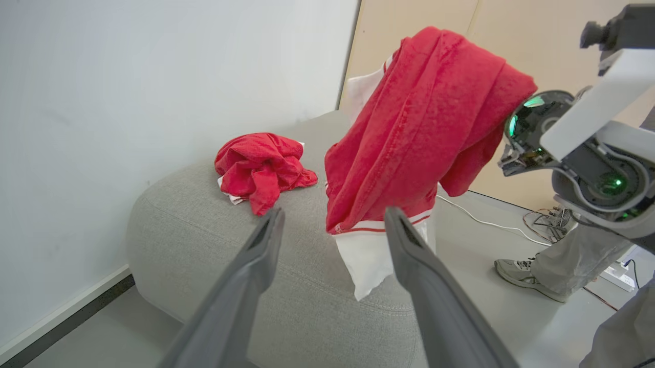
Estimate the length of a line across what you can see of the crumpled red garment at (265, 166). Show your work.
True size ≈ 17.5 cm
Edges: (222, 192), (302, 145)
Size in the image = √((302 − 222)² + (192 − 145)²) = 93 px
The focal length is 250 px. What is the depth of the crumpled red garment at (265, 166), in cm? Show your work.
Depth = focal length × true size ÷ size in the image = 250 × 17.5 ÷ 93 = 47.0 cm
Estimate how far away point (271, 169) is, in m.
0.44
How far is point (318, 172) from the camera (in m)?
0.54
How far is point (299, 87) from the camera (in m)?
1.07
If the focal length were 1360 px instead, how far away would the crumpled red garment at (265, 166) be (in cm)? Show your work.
Depth = focal length × true size ÷ size in the image = 1360 × 17.5 ÷ 93 = 255.9 cm
